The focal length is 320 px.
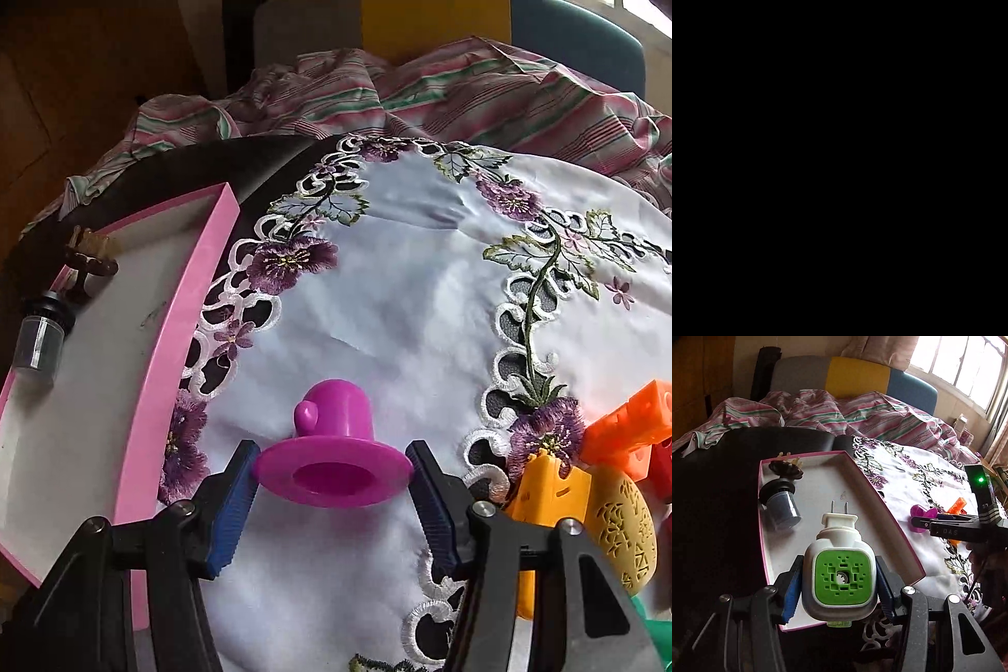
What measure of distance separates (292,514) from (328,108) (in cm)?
57.9

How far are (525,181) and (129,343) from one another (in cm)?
36.4

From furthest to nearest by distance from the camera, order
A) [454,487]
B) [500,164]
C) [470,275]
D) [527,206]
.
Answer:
1. [500,164]
2. [527,206]
3. [470,275]
4. [454,487]

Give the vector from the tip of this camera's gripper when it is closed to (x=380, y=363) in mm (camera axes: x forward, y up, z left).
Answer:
(31, 33, -22)

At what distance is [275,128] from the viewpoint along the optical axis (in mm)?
450

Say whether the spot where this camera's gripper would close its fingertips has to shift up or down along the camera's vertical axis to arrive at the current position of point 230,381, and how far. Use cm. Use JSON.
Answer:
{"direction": "up", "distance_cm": 2.4}

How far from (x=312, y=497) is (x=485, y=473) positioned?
76mm

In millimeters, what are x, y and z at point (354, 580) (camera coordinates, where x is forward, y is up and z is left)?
(101, -98, -8)

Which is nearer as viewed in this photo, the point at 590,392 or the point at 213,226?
the point at 590,392

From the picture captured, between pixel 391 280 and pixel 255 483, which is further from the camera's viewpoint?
pixel 391 280

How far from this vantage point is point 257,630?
3.39 inches

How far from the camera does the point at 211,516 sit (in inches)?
2.73

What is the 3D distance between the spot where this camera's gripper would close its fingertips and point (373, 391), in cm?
3.6

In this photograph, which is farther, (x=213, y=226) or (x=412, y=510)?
(x=213, y=226)

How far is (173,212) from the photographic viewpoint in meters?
0.24

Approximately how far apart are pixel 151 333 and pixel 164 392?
0.206 ft

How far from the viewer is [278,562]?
10.7 cm

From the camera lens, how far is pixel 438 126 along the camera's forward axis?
16.89 inches

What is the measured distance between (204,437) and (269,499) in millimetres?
45

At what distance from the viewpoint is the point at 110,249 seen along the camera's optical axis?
8.66 inches

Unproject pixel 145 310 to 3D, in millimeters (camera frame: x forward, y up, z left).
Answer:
(197, 21, 136)

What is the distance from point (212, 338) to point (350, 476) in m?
0.11

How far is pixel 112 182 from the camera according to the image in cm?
45.1

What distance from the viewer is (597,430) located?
10.9 cm

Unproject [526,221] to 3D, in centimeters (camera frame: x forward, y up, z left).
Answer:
(21.1, 9.5, -15.2)

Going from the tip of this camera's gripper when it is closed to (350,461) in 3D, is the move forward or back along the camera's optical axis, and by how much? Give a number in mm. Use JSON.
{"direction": "back", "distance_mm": 29}

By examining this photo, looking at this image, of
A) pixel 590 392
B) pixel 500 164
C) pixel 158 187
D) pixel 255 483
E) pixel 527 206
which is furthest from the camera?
pixel 158 187
